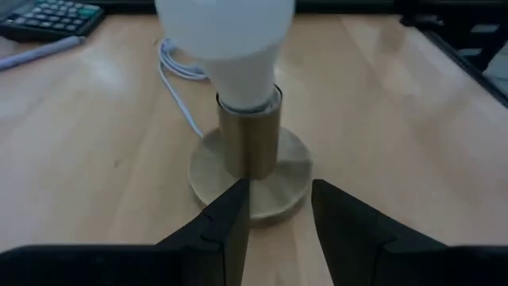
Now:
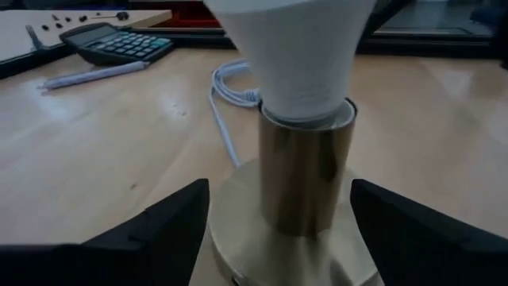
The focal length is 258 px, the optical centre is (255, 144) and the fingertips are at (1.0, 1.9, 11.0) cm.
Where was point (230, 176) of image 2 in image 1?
[199, 146]
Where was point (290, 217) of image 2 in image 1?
[249, 170]
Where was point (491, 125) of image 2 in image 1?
[388, 78]
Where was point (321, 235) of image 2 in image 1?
[269, 177]
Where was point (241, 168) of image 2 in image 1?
[206, 139]
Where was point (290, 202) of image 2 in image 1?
[248, 161]
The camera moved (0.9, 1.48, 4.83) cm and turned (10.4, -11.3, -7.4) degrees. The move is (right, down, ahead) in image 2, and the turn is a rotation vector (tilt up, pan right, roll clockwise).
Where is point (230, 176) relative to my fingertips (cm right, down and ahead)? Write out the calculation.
Match in image 1: (199, 146)
Lens distortion: small
Corrected for the turn = (199, 146) rotated by (-10.4, 11.3, 7.4) degrees = (247, 189)
Shift in x = 247 - 230 = 17 px
Pixels from centre = 247 - 255 = -8 px
Depth = (focal length * move right - pixels from centre * move ahead) / shift = (258 * 0.9 - (-8) * 4.83) / 17 = (232.2 - (-38.64)) / 17 = 270.84 / 17 = 15.9 cm
Right of the camera = (x - centre x) * depth / focal length = (230 - 255) * 15.9 / 258 = -1.5 cm
Down from the camera = (y - centre y) * depth / focal length = (176 - 144) * 15.9 / 258 = 2.0 cm
Offset = (right, down, depth) - fingertips = (-1.5, 2.0, 15.9) - (1.0, 1.9, 11.0) = (-2.5, 0.1, 4.9) cm
Between the fingers? no
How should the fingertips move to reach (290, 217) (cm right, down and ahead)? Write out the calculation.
Match in image 1: (249, 170)
Lens distortion: small
Corrected for the turn = (249, 170) rotated by (-10.4, 11.3, 7.4) degrees = (294, 222)
Shift in y = 222 - 217 = 5 px, too small to triangulate
Depth ~ 11.9 cm
Right of the camera = (x - centre x) * depth / focal length = (290 - 255) * 11.9 / 258 = 1.6 cm
Down from the camera = (y - centre y) * depth / focal length = (217 - 144) * 11.9 / 258 = 3.4 cm
Offset = (right, down, depth) - fingertips = (1.6, 3.4, 11.9) - (1.0, 1.9, 11.0) = (0.6, 1.5, 0.9) cm
Between the fingers? maybe
